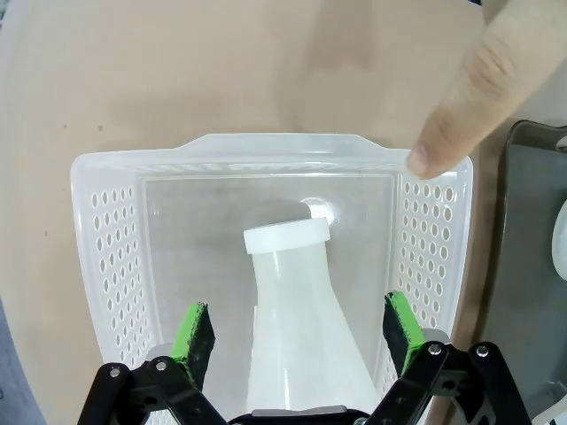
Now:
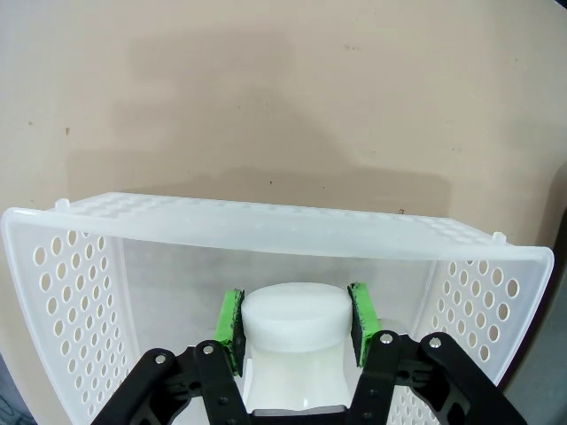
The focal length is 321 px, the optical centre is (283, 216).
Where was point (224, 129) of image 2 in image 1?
[223, 117]
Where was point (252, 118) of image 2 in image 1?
[242, 108]
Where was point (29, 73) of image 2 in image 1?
[63, 87]
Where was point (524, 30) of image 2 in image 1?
[435, 24]
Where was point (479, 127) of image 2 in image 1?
[407, 98]
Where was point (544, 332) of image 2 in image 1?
[510, 267]
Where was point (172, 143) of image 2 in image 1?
[185, 131]
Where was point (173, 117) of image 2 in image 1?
[185, 112]
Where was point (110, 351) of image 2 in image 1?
[136, 307]
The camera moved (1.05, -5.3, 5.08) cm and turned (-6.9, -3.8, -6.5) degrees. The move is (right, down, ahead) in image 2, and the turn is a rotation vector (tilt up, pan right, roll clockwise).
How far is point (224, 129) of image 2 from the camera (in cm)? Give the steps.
Match in image 1: (223, 117)
Lens distortion: small
Corrected for the turn = (223, 117) rotated by (6.9, 3.8, 6.5) degrees = (257, 69)
Parallax in y = 69 - 129 = -60 px
Pixels from centre = 69 - 216 = -147 px
Depth = (focal length × move down - pixels from centre × move ahead) / parallax = (321 × (-5.3) - (-147) × 5.08) / (-60) = (-1701.3 - (-746.76)) / (-60) = -954.54 / (-60) = 15.9 cm
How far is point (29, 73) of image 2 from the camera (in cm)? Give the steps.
Match in image 1: (63, 87)
Lens distortion: too large to triangulate
Estimated depth ≈ 13.3 cm
